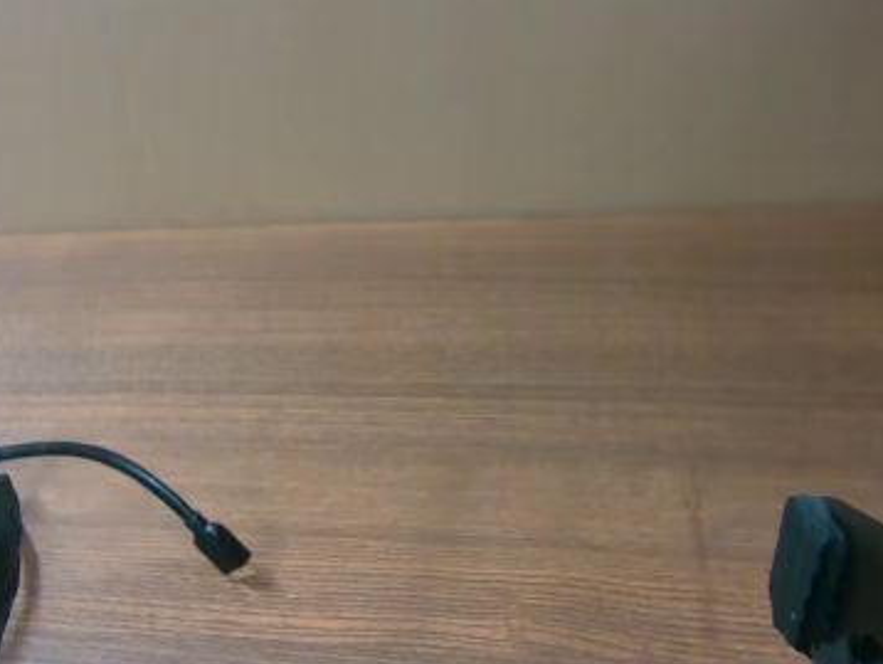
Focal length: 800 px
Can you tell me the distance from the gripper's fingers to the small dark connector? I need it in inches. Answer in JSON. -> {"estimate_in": 10.0}
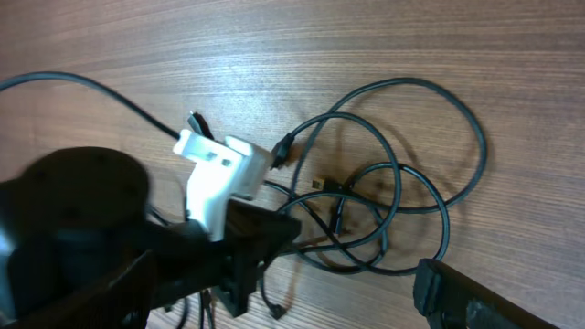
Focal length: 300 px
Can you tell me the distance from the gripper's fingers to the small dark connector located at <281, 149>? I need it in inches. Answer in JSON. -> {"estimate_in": 9.1}
